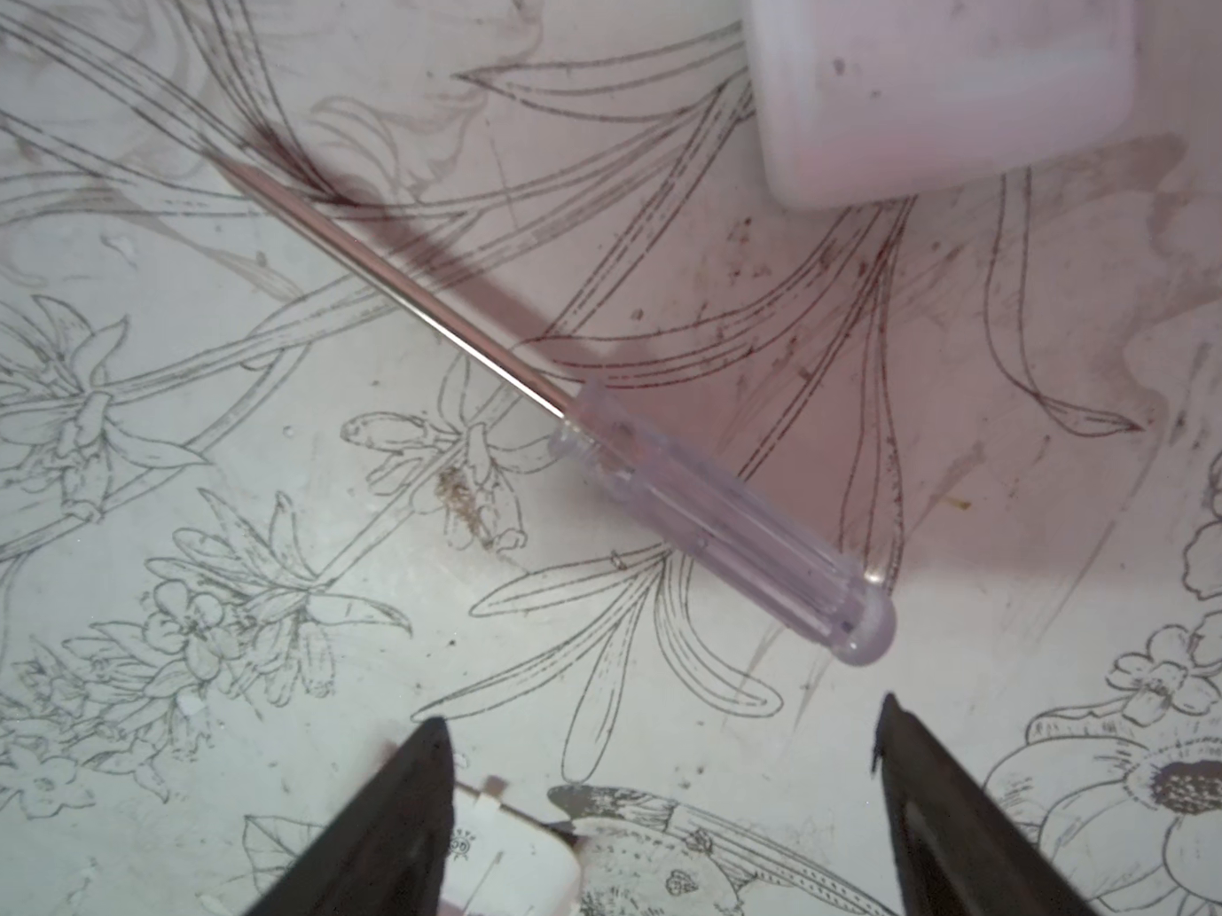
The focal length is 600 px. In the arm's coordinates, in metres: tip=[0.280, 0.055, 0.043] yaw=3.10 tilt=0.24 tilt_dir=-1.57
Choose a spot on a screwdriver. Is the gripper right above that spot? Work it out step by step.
Screwdriver: pixel (694, 504)
Going straight down, the gripper lands at: (660, 623)
Error right in the picture ≈ 0.007 m
Error up in the picture ≈ 0.026 m
Picture right, in the arm's axes = (cos(yaw), sin(yaw)) = (cos(3.10), sin(3.10)) = (-0.999, 0.042)
Picture up, in the arm's axes = (-sin(yaw), cos(yaw)) = (-0.042, -0.999)
Move = error right × picture right + error up × picture up = 0.007 × (-0.999, 0.042) + 0.026 × (-0.042, -0.999) = (-0.008, -0.026) m
Goal = tip + move = (0.280, 0.055) + (-0.008, -0.026) = (0.272, 0.029) m
Distance to move = √((-0.008)² + (-0.026)²) = 0.027 m
Lined up (within 0.02 m)? 0.027 ≥ 0.02, so no
